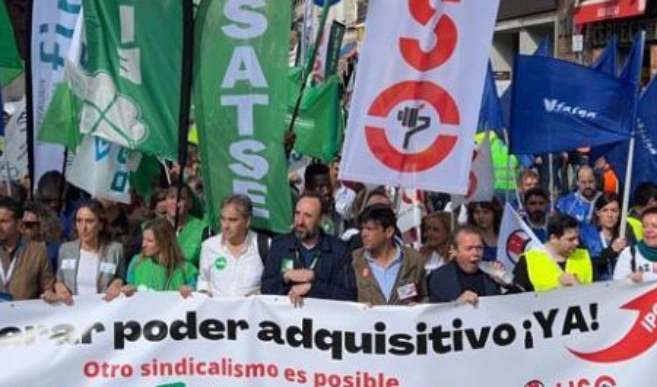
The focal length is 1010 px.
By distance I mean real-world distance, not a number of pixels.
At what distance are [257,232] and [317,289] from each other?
80cm

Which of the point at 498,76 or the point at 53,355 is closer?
the point at 53,355

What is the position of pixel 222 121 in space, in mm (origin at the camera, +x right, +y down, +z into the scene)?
(-687, -463, 6467)

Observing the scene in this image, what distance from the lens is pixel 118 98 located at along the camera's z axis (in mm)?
6531

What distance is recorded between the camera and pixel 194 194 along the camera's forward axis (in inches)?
348

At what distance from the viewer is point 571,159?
15.4 m

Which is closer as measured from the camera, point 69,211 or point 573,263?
point 573,263

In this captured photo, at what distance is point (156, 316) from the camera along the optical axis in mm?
5686

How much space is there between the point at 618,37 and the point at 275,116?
13925 mm

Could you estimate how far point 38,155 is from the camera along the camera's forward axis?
26.6ft

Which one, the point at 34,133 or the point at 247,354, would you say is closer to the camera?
the point at 247,354

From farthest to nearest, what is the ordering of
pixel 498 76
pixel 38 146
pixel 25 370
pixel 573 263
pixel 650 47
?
pixel 498 76, pixel 650 47, pixel 38 146, pixel 573 263, pixel 25 370

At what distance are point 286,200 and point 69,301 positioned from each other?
156 cm

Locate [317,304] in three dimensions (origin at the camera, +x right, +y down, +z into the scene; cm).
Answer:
(-7, 61, 563)

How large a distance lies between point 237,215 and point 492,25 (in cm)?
192

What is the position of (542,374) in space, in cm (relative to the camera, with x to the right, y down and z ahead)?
(119, 101, 588)

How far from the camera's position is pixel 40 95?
7.28 meters

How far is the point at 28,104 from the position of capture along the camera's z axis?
7173 mm

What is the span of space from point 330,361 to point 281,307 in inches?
15.6

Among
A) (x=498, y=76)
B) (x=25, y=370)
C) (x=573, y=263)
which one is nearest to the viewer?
(x=25, y=370)

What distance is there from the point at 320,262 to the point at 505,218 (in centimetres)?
165

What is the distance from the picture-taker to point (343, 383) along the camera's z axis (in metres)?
5.62

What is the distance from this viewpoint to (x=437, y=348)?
18.6 feet
